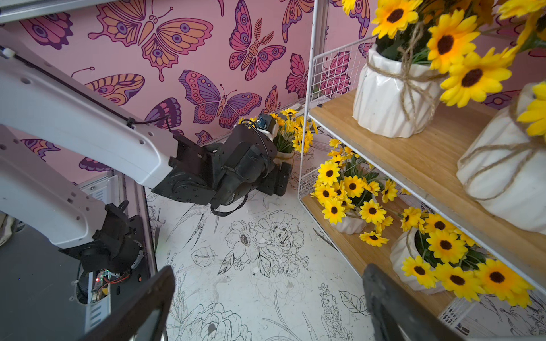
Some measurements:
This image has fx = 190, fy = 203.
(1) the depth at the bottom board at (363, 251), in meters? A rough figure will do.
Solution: around 0.38 meters
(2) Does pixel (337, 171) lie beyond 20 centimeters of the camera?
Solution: yes
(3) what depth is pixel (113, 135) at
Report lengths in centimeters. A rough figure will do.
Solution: around 20 centimeters
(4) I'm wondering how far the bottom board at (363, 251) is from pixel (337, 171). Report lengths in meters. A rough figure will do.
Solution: around 0.18 meters
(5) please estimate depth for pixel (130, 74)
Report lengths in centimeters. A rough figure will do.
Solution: around 49 centimeters
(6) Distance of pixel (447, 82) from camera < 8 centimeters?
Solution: no
